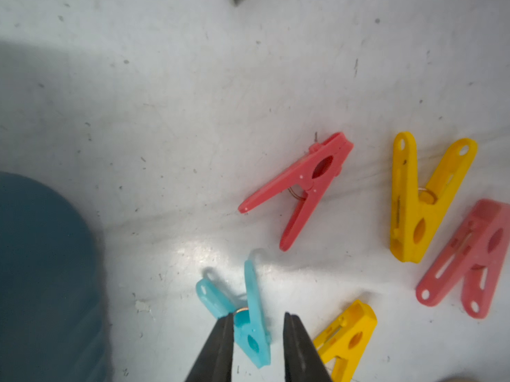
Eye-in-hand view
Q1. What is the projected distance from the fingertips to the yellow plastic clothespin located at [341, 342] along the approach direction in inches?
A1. 0.5 inches

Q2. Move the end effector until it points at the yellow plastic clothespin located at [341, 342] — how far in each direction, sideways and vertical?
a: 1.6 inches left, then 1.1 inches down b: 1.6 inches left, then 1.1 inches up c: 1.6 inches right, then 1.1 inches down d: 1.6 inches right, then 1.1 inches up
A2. c

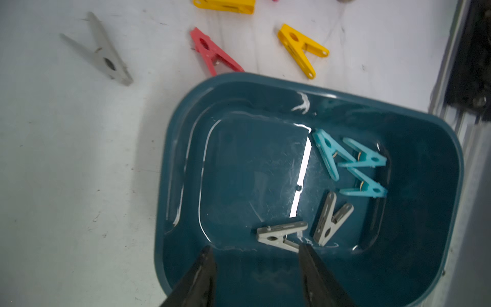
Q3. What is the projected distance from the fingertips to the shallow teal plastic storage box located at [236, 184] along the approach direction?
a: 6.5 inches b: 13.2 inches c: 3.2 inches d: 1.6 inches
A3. c

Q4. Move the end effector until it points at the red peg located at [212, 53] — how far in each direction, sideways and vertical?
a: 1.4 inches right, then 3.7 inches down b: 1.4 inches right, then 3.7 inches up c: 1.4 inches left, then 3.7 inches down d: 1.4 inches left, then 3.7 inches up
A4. d

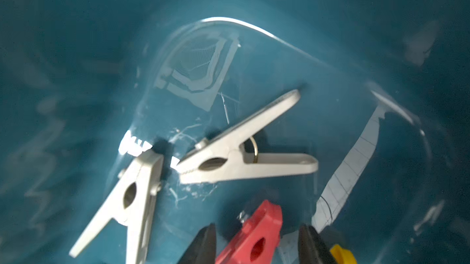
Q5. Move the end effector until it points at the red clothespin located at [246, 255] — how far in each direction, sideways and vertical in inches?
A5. 0.2 inches left, then 0.2 inches down

